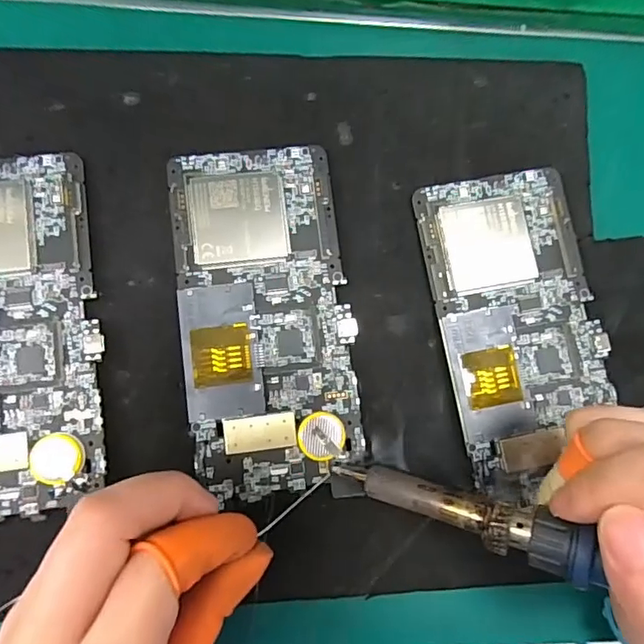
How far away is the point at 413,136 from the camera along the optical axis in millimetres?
244

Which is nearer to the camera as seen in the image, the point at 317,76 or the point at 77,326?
the point at 77,326

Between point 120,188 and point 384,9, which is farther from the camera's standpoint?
point 384,9

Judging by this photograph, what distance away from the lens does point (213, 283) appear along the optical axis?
0.733ft

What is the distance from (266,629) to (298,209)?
7.31 inches

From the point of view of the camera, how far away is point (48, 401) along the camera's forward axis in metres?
0.212

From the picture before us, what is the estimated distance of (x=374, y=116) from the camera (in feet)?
0.797

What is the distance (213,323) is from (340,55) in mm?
143

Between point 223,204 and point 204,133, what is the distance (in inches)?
1.36

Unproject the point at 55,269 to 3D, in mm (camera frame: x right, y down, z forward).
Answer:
(-114, -22, 219)

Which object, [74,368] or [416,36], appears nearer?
[74,368]

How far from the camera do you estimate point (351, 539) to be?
0.224 meters

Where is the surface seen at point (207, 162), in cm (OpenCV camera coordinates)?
(-5.1, -7.2, 23.0)

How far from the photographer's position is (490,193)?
24.0cm

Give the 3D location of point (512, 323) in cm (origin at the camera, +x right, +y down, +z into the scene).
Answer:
(8.6, 0.1, 23.2)

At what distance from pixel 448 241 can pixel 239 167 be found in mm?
101

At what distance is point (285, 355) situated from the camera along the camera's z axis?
22.3cm

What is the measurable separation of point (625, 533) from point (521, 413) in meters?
0.086

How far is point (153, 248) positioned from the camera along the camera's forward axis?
0.753 feet

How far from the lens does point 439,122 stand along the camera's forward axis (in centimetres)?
24.5

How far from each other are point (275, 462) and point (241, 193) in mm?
118
